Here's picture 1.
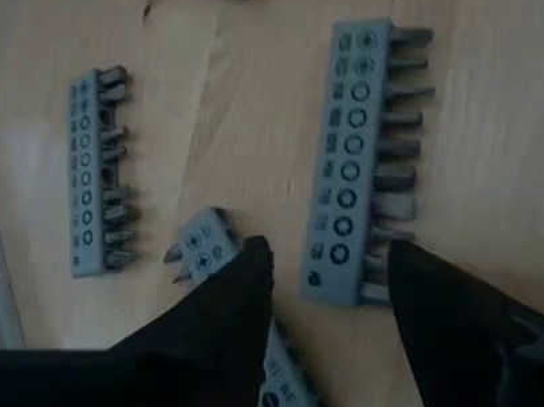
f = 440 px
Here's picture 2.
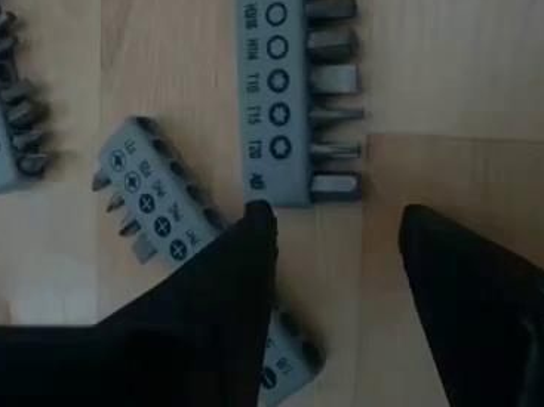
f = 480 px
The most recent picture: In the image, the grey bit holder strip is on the left.
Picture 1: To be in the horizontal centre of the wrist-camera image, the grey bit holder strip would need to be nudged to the left.
